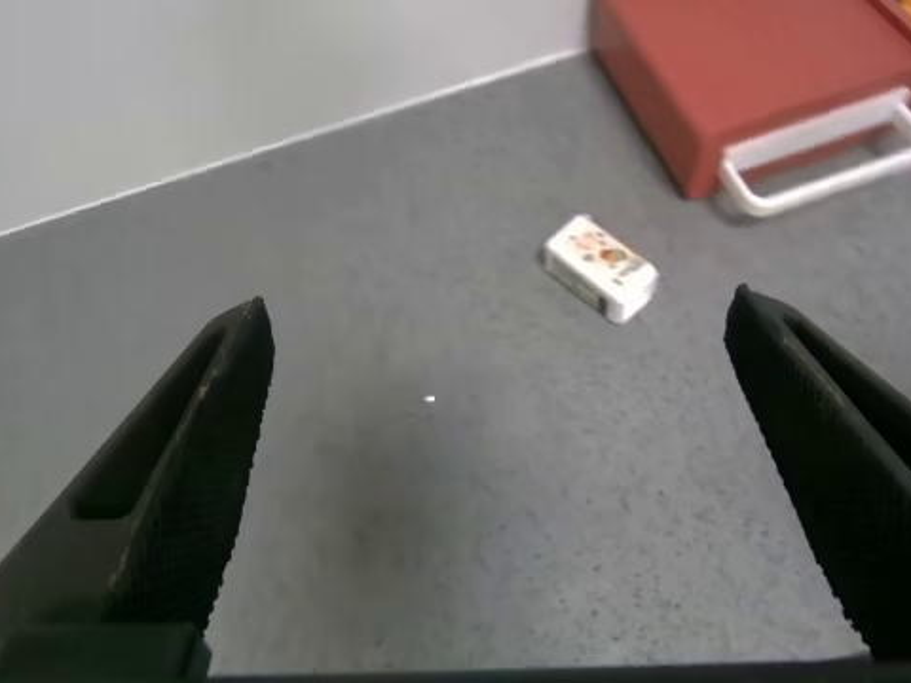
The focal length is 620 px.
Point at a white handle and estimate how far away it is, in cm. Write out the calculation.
Pixel: (858, 116)
Edges: (812, 117), (838, 191)
Size in the image = sqrt((838 - 812)^2 + (191 - 117)^2) = 78 px
Actual size: about 6.1 cm
Depth = focal length * actual size / size in the image = 620 * 6.1 / 78 = 48.5 cm
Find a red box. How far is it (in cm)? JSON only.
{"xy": [727, 67], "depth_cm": 48.4}
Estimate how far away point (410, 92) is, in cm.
62.2
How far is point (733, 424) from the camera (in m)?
0.435
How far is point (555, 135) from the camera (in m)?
0.581
